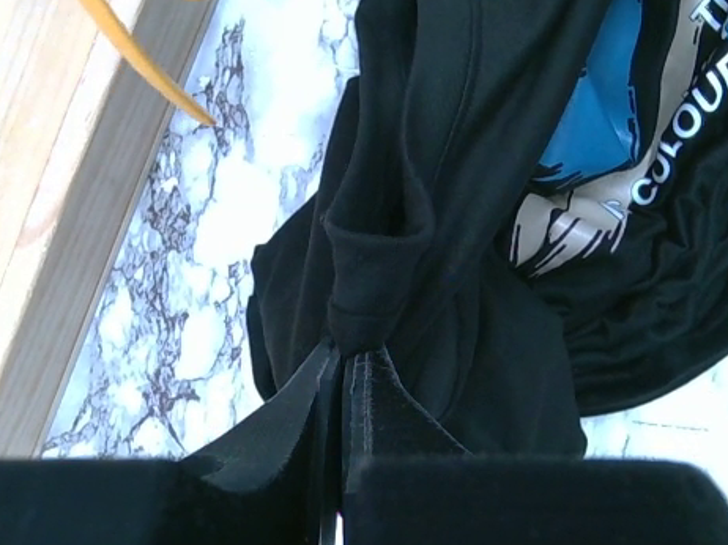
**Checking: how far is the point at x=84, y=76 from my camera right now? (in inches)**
10.8 in

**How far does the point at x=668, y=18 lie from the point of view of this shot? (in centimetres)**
23.4 cm

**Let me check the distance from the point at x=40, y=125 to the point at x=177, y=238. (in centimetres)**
9.8 cm

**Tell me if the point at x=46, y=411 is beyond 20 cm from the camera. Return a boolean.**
true

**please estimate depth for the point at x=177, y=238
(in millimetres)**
320 mm

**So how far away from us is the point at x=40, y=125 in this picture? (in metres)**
0.331 m

